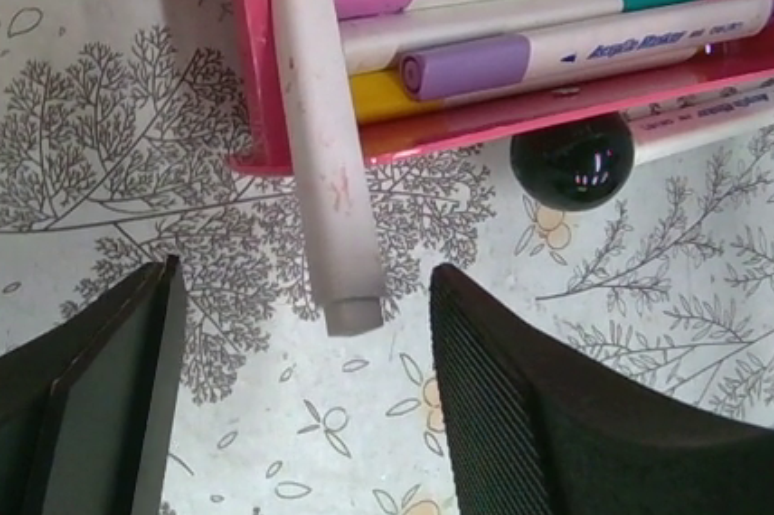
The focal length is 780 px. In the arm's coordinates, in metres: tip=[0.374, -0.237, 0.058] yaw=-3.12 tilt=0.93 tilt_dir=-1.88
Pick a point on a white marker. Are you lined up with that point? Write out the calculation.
White marker: at (344, 255)
Where the gripper would land if lowered straight down: (301, 270)
Offset right in the picture ~ 0.000 m
Offset up in the picture ~ 0.005 m
Picture right, in the arm's axes = (cos(yaw), sin(yaw)) = (cos(-3.12), sin(-3.12)) = (-1.000, -0.022)
Picture up, in the arm's axes = (-sin(yaw), cos(yaw)) = (0.022, -1.000)
Move = offset right * picture right + offset up * picture up = 0.000 * (-1.000, -0.022) + 0.005 * (0.022, -1.000) = (0.000, -0.005) m
New position = tip + move = (0.374, -0.237) + (0.000, -0.005) = (0.374, -0.242) m
Length of the move = sqrt(0.000**2 + (-0.005)**2) = 0.005 m
Lined up (within 0.02 m)? 0.005 < 0.02, so yes
